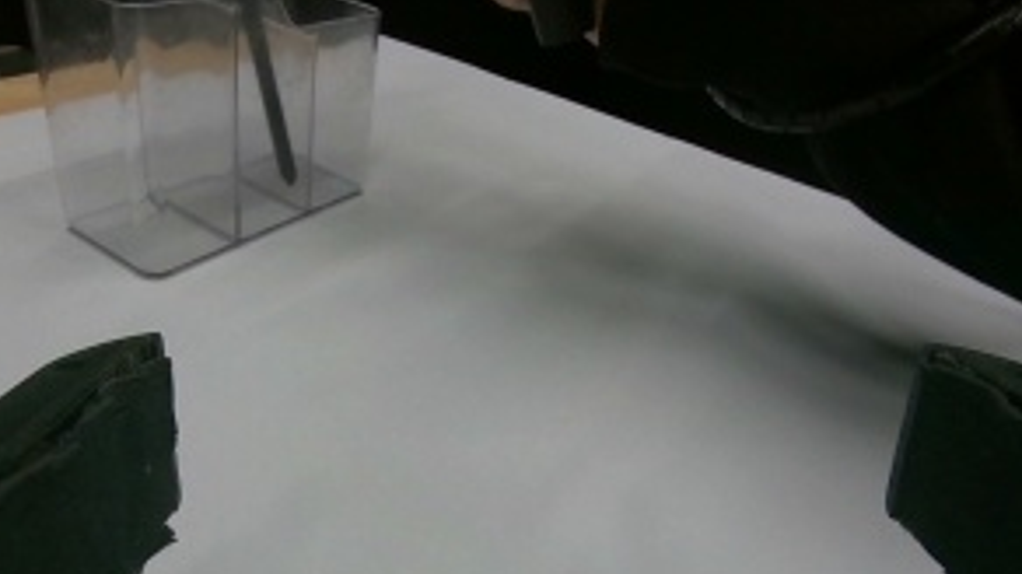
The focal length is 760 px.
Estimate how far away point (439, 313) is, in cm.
30.5
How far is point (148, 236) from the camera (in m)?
0.287
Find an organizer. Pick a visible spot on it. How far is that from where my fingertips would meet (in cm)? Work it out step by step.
Where the fingertips would meet: pixel (526, 394), depth ≈ 11.4 cm
Organizer: pixel (208, 71), depth ≈ 27.0 cm
Forward = object depth - fingertip depth = 27.0 - 11.4 = 15.6 cm
Right of the fingertips ≈ -10.0 cm
Down from the fingertips ≈ -10.5 cm
Distance = √(forward² + right² + down²) = √(15.6² + (-10.0)² + (-10.5)²) = 21.3 cm
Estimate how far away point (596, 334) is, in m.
0.309
